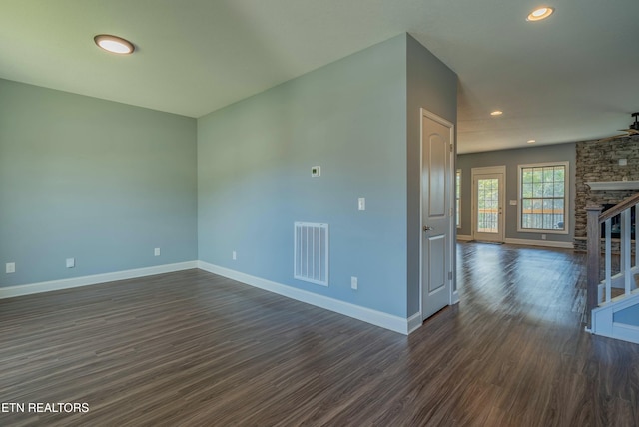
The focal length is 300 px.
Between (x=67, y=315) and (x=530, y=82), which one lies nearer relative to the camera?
(x=67, y=315)

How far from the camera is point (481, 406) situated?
184 centimetres

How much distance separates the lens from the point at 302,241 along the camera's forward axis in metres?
3.76

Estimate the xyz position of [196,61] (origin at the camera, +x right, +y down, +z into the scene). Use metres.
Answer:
(-1.36, -1.67, 3.34)

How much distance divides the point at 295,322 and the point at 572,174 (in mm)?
8489

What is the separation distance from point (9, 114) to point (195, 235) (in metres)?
2.98

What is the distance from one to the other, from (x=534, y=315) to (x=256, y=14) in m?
4.04

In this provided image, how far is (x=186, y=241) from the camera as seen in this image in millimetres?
5605

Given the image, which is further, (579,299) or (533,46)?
(579,299)

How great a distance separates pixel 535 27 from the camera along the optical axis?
2664mm

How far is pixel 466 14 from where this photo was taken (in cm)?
247

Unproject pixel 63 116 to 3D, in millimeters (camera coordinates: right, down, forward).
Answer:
(-3673, -1389, 4355)

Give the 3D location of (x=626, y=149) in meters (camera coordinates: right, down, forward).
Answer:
(7.18, -1.49, 7.11)

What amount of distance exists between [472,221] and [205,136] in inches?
318

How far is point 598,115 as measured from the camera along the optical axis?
5.37 metres

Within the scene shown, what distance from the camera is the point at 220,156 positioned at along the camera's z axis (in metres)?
5.18

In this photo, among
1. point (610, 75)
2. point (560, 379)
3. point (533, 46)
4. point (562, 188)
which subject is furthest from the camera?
point (562, 188)

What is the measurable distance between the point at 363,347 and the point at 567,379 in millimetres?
1426

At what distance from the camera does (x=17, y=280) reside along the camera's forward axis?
405 cm

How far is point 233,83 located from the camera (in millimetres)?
3982

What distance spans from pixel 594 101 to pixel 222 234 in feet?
20.4

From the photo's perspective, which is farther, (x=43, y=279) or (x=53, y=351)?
(x=43, y=279)

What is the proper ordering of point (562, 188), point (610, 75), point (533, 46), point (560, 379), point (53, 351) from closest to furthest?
1. point (560, 379)
2. point (53, 351)
3. point (533, 46)
4. point (610, 75)
5. point (562, 188)
